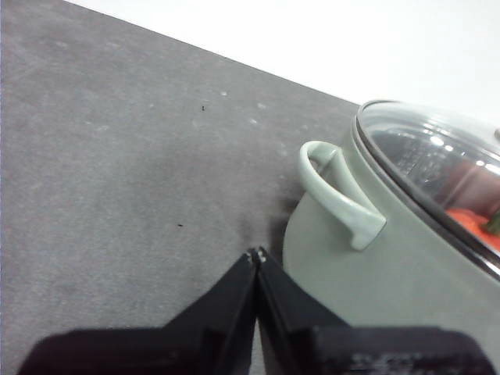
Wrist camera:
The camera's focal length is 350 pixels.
L/R offset to the lid at (x=441, y=155) from the tips?
Options: right: 16.8 cm | left: 16.8 cm
right: 16.8 cm
So how far away from us is the lid at (x=441, y=155) in this picture?
Options: 21.1 cm | 32.2 cm
32.2 cm
